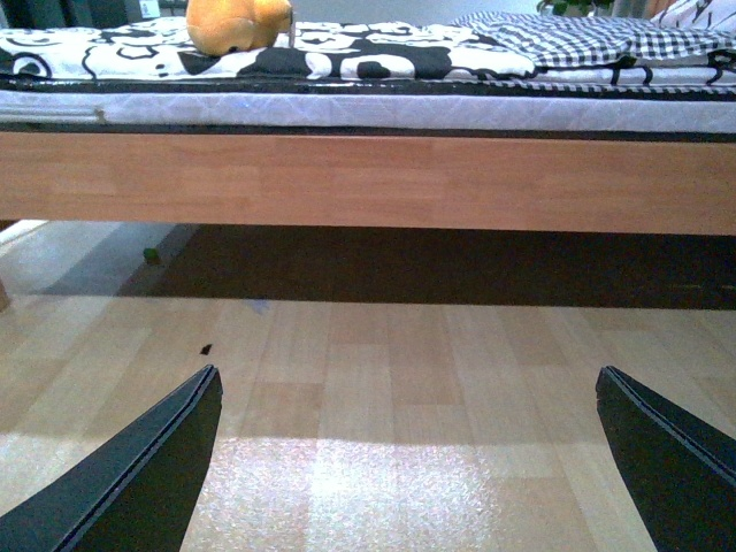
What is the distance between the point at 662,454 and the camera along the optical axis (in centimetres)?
8.1

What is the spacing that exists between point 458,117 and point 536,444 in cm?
57.1

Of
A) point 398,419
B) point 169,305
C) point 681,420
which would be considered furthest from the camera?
point 169,305

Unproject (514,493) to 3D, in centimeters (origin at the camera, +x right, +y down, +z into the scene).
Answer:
(21.6, 31.5, 67.1)

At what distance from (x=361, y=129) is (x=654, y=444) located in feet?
2.578

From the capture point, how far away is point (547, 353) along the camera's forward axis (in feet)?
3.165

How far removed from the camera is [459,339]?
1003mm

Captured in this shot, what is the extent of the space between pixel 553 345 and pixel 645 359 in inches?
7.19

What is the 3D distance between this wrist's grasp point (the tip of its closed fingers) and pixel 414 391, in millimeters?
798

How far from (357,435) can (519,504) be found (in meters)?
0.274

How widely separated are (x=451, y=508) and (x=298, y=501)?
0.723ft

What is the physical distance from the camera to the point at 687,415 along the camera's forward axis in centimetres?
8.2

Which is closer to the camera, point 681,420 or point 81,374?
point 681,420

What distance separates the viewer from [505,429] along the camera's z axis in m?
0.790

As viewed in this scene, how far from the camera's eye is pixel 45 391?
2.796ft

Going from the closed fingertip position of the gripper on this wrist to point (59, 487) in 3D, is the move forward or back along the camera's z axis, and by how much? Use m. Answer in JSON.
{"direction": "back", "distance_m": 0.034}

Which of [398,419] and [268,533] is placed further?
[398,419]

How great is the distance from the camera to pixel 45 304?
3.558ft

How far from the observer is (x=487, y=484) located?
689mm

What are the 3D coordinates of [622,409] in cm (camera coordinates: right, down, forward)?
(5.1, 2.6, 9.1)

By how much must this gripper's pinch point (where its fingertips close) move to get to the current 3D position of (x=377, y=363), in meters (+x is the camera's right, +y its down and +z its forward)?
(0.011, 0.148, 0.836)

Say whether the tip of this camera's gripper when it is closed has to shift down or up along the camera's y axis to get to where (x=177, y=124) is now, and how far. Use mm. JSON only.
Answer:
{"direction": "up", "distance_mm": 298}

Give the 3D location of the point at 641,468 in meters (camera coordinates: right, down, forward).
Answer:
(0.052, 0.036, 0.087)

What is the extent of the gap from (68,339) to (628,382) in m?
1.136

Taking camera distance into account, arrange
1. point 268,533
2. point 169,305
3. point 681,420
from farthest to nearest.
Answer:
point 169,305
point 268,533
point 681,420

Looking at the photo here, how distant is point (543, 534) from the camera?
24.06 inches
